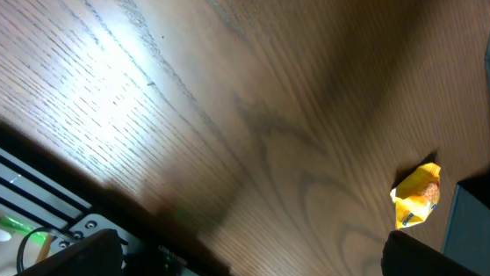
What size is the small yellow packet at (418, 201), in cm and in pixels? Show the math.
Physical span: about 5.6 cm
Edge pixels: (413, 172), (422, 221)
Span in the image = sqrt((422 - 413)^2 + (221 - 172)^2) = 50 px
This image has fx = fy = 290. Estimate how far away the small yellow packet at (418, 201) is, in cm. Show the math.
Distance = focal length * physical span / span in the image = 290 * 5.6 / 50 = 32.5 cm
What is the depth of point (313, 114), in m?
0.278
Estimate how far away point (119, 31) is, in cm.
21.4
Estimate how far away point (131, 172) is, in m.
0.280
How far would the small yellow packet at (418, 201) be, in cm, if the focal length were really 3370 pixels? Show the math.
Distance = focal length * physical span / span in the image = 3370 * 5.6 / 50 = 377.4 cm
